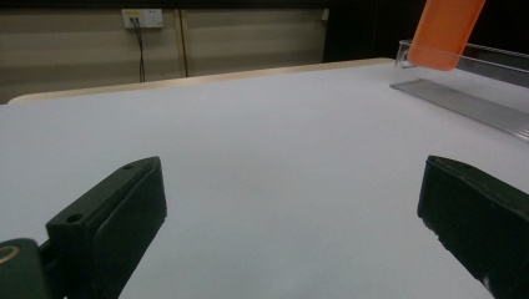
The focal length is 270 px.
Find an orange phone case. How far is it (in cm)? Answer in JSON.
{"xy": [448, 18], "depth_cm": 39.0}
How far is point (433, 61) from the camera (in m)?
0.399
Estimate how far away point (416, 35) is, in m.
0.421
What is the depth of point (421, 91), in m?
0.431
